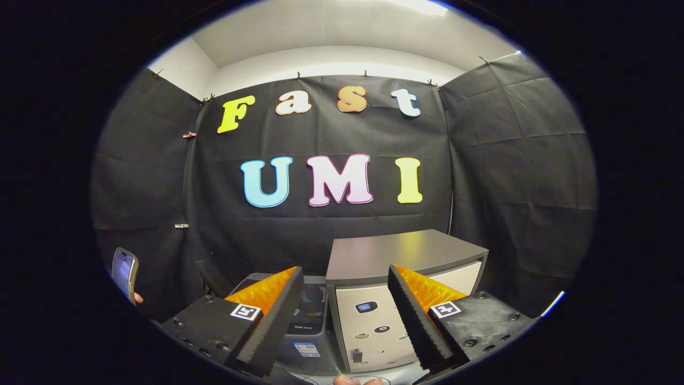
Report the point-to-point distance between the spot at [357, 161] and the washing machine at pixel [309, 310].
83.8 cm
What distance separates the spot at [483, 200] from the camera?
74.6 cm
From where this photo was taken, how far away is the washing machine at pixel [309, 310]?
43.8 cm
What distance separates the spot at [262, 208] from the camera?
89.1 cm
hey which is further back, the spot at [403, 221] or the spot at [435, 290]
the spot at [403, 221]
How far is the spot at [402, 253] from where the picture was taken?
41.4 cm
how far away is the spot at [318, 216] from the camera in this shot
91.7 cm
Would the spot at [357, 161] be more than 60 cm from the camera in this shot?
yep
